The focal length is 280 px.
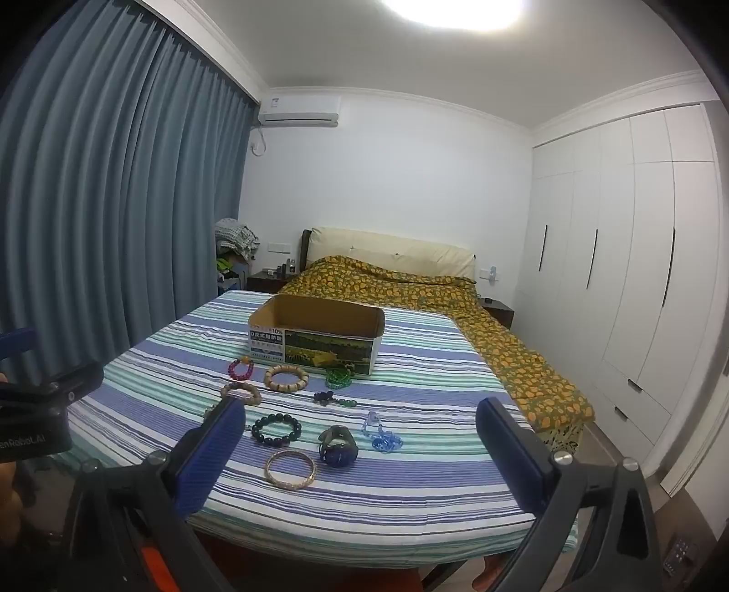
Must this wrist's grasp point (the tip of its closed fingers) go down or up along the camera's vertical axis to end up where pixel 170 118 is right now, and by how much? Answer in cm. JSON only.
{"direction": "up", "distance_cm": 134.6}

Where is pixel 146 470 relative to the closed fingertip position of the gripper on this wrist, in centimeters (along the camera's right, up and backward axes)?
(-6.4, -1.0, 7.4)

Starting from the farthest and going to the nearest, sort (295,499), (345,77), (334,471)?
(345,77) → (334,471) → (295,499)

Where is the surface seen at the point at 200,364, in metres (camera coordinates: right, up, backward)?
(-0.340, -0.106, -0.525)

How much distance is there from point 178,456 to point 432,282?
8.618 ft

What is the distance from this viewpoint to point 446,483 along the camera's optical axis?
1.044 feet

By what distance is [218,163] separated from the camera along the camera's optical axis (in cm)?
207.0

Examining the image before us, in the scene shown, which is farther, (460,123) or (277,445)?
(460,123)

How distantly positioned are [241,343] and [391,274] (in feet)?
6.827

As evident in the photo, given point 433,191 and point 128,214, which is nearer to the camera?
point 128,214

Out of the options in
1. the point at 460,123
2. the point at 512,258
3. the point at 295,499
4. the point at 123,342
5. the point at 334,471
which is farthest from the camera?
the point at 512,258

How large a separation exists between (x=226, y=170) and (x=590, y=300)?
135.66 inches

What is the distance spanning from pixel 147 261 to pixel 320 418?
1727 mm

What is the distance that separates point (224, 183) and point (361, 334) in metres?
2.486

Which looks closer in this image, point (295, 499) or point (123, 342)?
point (295, 499)

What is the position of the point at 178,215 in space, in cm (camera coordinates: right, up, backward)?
(-129.5, 71.4, -161.7)

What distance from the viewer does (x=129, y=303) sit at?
1.276m

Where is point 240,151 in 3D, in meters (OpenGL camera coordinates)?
(-1.254, 1.724, -2.401)

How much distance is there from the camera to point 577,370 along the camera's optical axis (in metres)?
1.677

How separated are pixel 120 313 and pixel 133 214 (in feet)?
1.932

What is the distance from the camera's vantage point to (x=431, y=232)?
271.5cm

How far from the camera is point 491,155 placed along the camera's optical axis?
2.442 m

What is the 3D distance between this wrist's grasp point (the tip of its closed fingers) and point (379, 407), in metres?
0.380

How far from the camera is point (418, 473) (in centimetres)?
33.6

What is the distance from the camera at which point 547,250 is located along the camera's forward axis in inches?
89.31

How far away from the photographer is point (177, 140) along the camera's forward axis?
135.9cm

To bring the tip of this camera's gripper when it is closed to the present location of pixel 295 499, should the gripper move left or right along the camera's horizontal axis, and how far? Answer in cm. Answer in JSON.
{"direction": "left", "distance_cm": 7.6}
